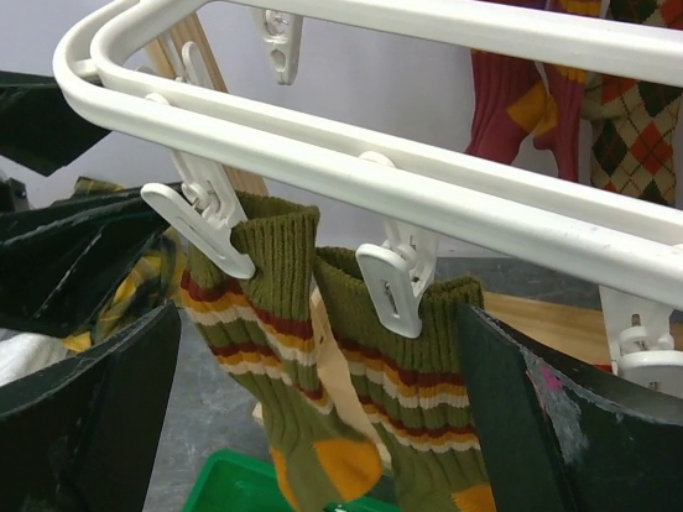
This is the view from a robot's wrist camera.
Subtracting the depth of pixel column 650, row 312 from that of pixel column 285, row 286 gives six centimetres.
Pixel column 40, row 21 sits sixty-one centimetres from the camera.
For pixel column 151, row 14 versus pixel column 661, row 218, the deeper object is pixel column 151, row 14.
The distance from the camera to pixel column 394, row 376 is twenty centimetres.
A string stretched from pixel column 661, row 218 to pixel column 40, row 21 would measure seventy-four centimetres.
Looking through the camera, pixel column 63, row 262 is about nineteen centimetres away.
